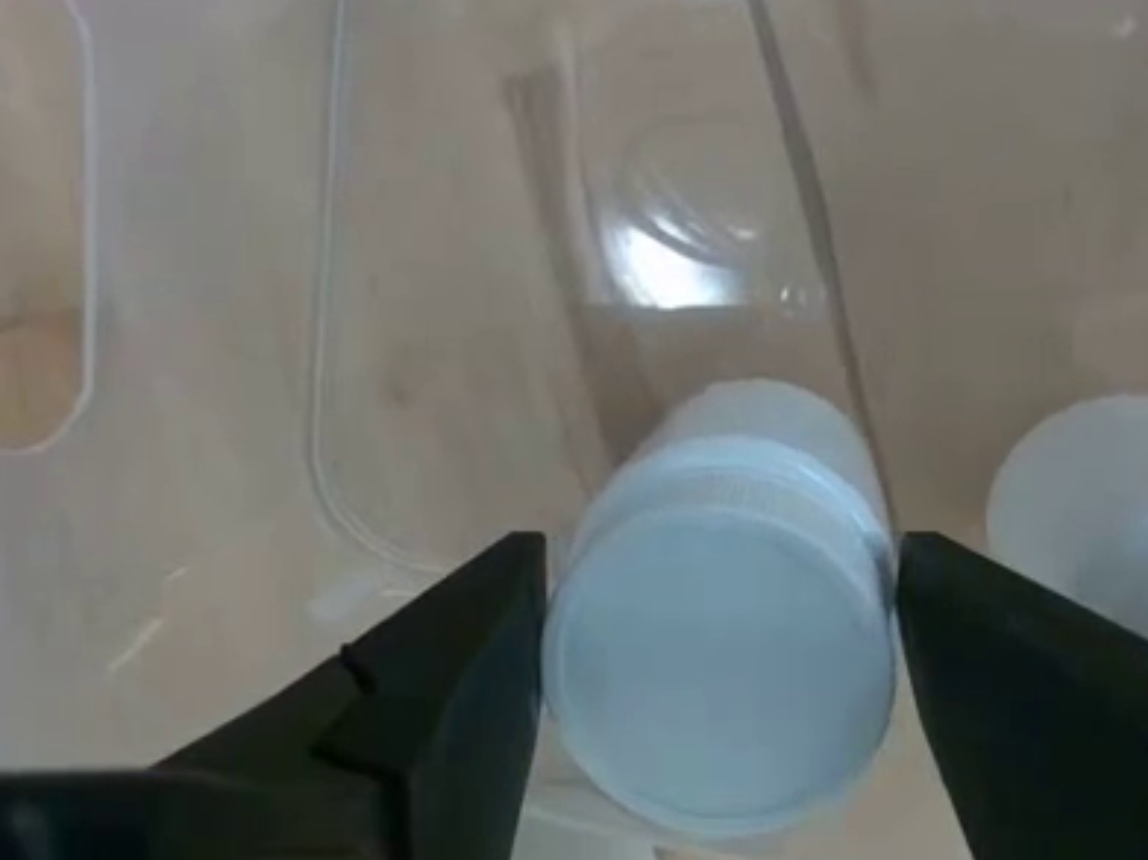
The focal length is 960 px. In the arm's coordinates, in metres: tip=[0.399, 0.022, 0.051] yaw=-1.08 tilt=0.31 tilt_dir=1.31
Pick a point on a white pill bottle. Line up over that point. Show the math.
White pill bottle: at (717, 629)
Spot straight below the gripper: (743, 583)
Error right in the image: about -0.001 m
Error up in the image: about 0.000 m
Image right, in the arm's axes = (cos(yaw), sin(yaw)) = (cos(-1.08), sin(-1.08)) = (0.471, -0.882)
Image up, in the arm's axes = (-sin(yaw), cos(yaw)) = (0.882, 0.471)
Move = error right * image right + error up * image up = -0.001 * (0.471, -0.882) + 0.000 * (0.882, 0.471) = (0.000, 0.001) m
Goal = tip + move = (0.399, 0.022) + (0.000, 0.001) = (0.399, 0.023) m
Distance to move = sqrt(0.000^2 + 0.001^2) = 0.001 m
Lined up before the move (within 0.02 m)? 0.001 < 0.02, so yes
